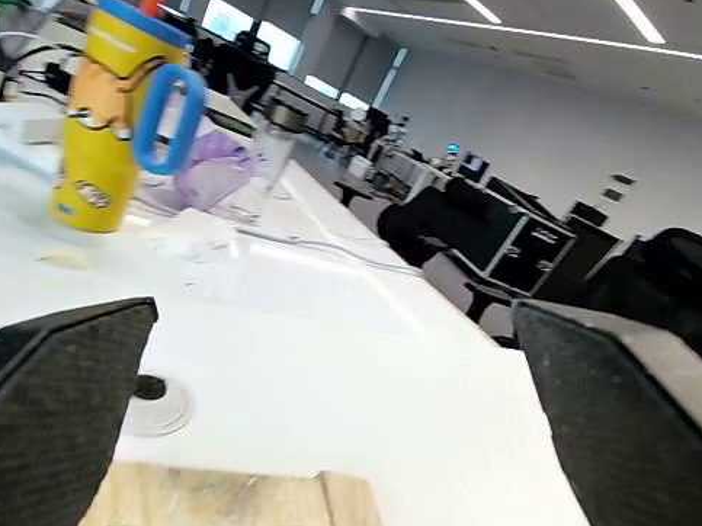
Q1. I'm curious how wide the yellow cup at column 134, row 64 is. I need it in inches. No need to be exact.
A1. It's about 5 inches across.

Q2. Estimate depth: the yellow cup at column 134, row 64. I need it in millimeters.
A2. Looks like 382 millimeters.

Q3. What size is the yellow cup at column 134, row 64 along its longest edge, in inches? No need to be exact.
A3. close to 8 inches

